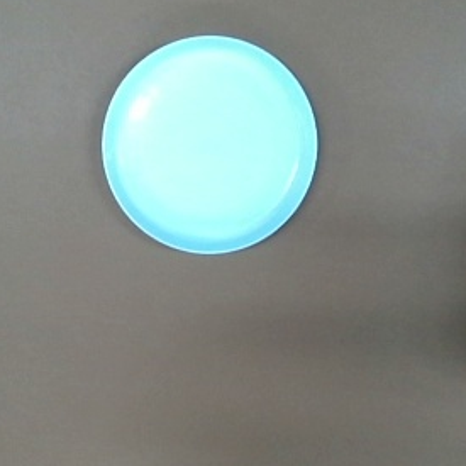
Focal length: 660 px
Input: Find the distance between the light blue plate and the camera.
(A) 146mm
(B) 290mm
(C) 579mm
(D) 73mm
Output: C
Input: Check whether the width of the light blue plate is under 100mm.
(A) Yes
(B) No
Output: B
